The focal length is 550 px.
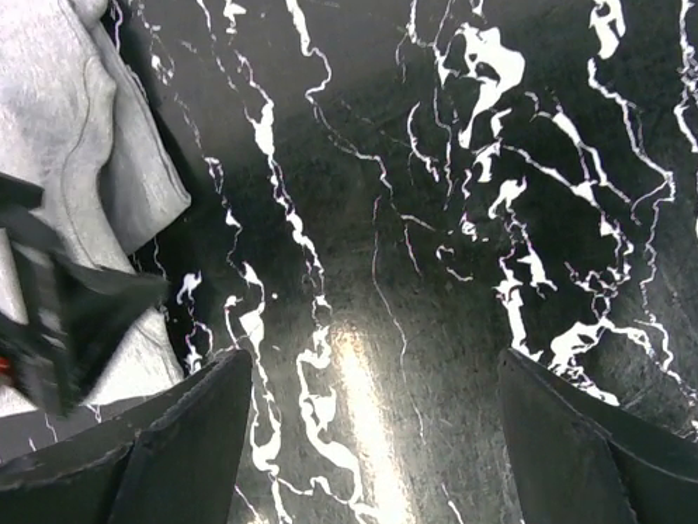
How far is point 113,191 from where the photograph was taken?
34.8 cm

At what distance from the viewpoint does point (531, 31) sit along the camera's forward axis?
0.26 metres

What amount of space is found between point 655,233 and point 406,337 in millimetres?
128

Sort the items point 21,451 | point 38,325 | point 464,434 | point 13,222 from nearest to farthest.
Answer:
1. point 13,222
2. point 38,325
3. point 464,434
4. point 21,451

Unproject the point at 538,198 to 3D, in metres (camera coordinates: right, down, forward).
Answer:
(0.091, -0.030, 0.261)

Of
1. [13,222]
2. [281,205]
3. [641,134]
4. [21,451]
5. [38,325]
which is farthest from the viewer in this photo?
[21,451]

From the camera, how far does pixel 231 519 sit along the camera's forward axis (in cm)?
32.8

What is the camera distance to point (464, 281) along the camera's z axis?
274 millimetres

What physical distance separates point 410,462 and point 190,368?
0.470ft

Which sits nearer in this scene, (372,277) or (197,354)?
(372,277)

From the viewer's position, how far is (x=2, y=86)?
1.136 feet

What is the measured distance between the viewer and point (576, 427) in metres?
0.09

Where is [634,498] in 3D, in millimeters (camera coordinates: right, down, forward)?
(37, 30, 67)

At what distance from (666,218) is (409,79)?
0.14 m

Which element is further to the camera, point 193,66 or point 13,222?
point 193,66

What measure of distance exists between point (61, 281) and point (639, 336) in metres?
0.24

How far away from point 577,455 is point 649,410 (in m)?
0.19

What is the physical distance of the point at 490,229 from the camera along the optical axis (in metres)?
0.27

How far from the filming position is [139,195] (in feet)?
1.12

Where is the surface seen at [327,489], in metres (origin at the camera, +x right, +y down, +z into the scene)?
(-0.012, 0.129, 0.305)

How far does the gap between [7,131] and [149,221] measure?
9.7 cm

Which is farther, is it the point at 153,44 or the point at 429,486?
the point at 153,44

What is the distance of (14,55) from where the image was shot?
0.35 metres
